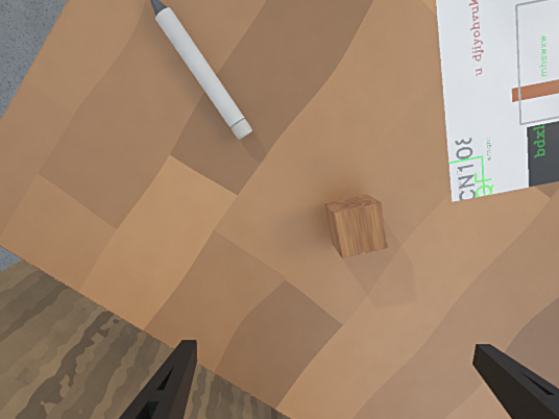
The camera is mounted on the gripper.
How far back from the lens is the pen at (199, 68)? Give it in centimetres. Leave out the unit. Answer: 20.7
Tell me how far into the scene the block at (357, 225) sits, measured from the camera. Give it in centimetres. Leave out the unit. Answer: 21.5
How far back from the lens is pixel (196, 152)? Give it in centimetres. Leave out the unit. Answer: 22.7
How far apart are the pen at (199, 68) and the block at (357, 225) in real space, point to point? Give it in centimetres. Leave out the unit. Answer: 12.9
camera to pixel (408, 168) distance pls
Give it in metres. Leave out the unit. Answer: 0.239
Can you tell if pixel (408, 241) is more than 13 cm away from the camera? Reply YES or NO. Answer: YES
